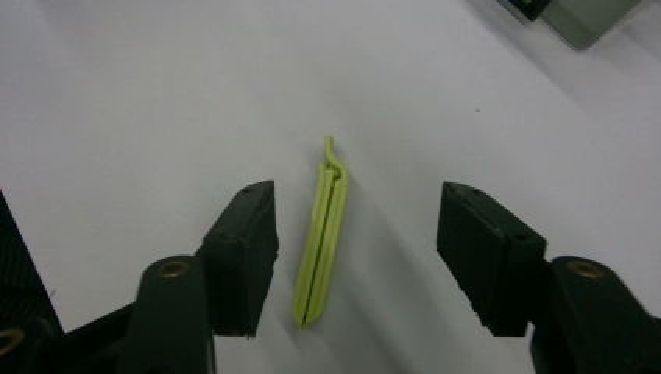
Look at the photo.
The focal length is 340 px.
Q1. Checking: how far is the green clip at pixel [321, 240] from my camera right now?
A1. 121mm.

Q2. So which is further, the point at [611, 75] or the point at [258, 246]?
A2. The point at [611, 75].

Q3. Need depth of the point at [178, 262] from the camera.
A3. 65mm.

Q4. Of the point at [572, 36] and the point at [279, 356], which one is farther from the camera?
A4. The point at [572, 36].

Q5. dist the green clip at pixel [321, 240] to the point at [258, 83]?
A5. 74mm.

